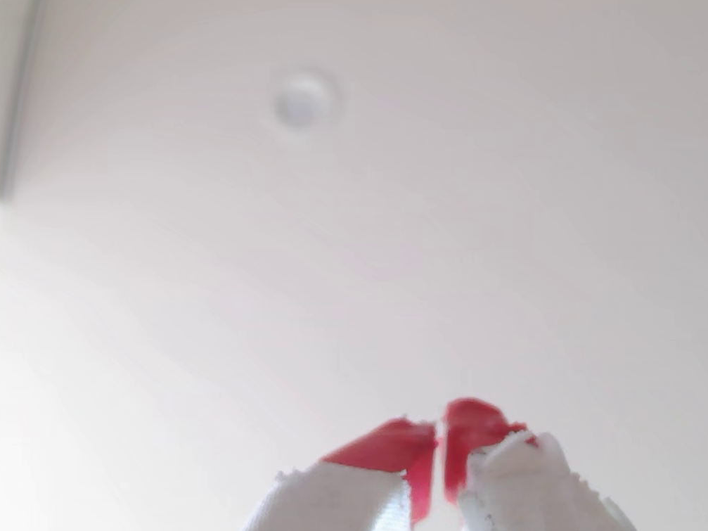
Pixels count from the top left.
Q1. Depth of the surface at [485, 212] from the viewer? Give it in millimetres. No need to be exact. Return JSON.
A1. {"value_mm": 598}

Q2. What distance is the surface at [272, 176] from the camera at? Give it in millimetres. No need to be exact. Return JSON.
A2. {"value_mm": 612}

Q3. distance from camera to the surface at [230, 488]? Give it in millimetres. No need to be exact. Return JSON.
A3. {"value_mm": 581}

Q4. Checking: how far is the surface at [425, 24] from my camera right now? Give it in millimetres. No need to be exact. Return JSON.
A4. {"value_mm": 624}

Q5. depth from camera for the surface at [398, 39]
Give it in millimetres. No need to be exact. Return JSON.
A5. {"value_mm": 623}

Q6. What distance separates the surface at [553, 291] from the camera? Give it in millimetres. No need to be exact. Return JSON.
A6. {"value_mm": 587}

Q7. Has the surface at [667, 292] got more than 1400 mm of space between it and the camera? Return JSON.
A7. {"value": false}

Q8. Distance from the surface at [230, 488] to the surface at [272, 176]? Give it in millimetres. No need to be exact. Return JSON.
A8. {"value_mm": 222}

